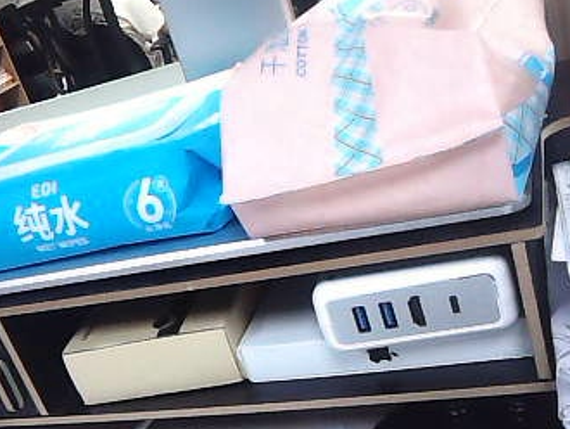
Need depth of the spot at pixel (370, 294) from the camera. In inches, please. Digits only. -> 12.4
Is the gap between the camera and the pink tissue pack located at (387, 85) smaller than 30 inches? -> yes
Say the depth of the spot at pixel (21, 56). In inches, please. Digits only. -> 165.6
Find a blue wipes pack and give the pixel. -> (50, 206)
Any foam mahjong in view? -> no
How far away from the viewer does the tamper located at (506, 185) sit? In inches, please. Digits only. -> not in this picture
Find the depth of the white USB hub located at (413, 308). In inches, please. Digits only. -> 12.4
